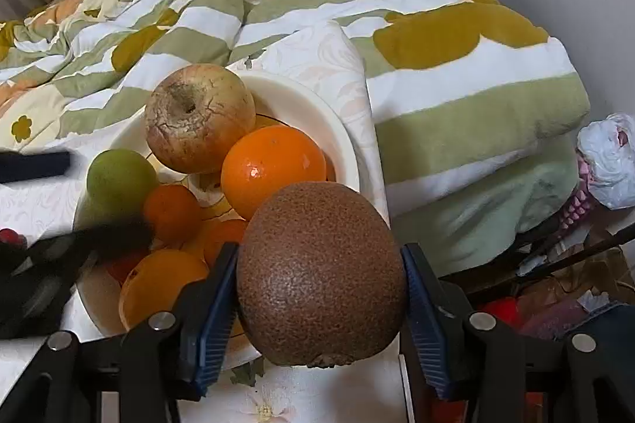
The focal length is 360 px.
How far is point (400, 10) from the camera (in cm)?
56.8
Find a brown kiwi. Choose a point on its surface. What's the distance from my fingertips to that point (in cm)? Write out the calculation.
Where the fingertips would meet: pixel (322, 260), depth ~ 12.9 cm
Brown kiwi: pixel (321, 279), depth ~ 9.1 cm
Forward = object depth - fingertip depth = 9.1 - 12.9 = -3.8 cm
Right of the fingertips ~ -0.1 cm
Down from the fingertips ~ -0.6 cm
Total distance = sqrt(forward**2 + right**2 + down**2) = sqrt((-3.8)**2 + (-0.1)**2 + (-0.6)**2) = 3.8 cm
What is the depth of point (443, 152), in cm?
38.4
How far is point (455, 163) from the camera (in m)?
0.39
